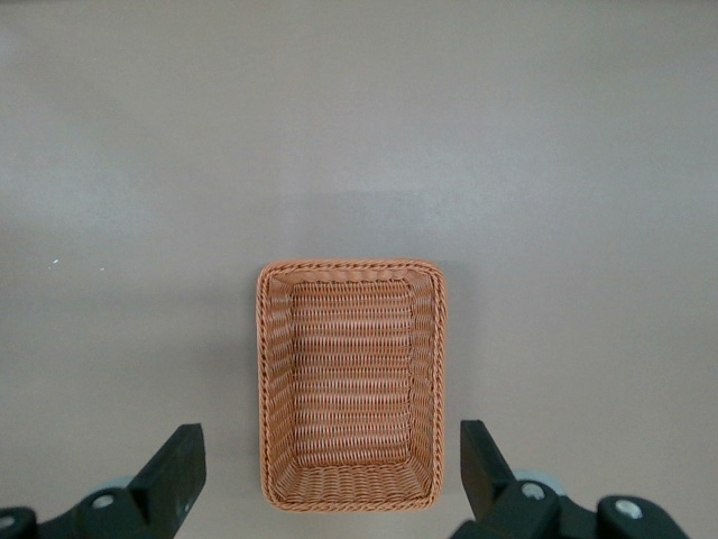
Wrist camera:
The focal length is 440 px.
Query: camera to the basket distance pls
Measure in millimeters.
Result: The camera is 620 millimetres from the basket.
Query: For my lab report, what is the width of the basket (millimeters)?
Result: My estimate is 241 millimetres.
